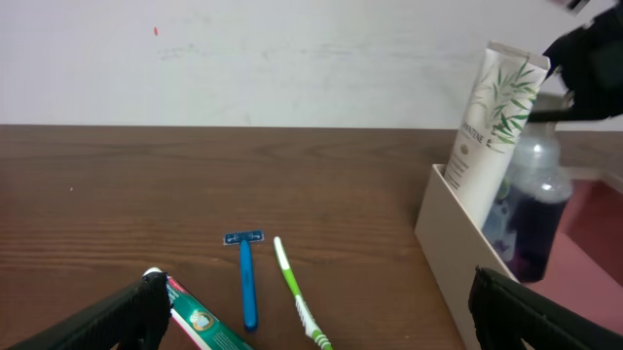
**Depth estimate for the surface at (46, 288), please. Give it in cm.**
28.3 centimetres

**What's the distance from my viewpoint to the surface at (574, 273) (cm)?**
32.6 centimetres

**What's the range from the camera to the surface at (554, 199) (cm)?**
26.5 centimetres

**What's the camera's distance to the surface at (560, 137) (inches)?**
25.2 inches

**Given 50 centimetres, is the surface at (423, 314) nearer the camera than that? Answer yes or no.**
yes

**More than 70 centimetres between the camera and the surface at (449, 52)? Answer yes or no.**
no

